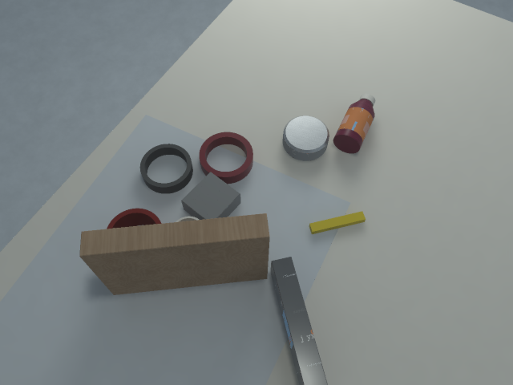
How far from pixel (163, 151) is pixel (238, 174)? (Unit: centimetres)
15.2

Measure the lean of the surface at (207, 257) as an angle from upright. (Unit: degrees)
0

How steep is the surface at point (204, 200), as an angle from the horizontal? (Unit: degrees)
0

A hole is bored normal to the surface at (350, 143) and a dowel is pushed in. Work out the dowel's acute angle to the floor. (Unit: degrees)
0

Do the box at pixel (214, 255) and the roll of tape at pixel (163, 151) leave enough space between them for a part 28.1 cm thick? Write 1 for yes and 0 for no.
0

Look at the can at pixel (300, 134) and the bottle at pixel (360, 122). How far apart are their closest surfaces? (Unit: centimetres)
0.8

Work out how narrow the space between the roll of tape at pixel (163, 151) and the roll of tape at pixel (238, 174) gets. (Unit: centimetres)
1.5

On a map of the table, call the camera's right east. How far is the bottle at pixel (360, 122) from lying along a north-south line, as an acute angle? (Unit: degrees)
26

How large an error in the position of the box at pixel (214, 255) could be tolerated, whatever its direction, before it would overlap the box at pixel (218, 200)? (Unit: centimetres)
5.7

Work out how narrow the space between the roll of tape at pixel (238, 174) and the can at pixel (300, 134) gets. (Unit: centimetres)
6.1

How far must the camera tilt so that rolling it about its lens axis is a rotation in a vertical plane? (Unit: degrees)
61

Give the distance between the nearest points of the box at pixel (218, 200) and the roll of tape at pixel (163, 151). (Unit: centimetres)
3.0

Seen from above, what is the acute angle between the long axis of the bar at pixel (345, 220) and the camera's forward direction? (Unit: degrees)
76

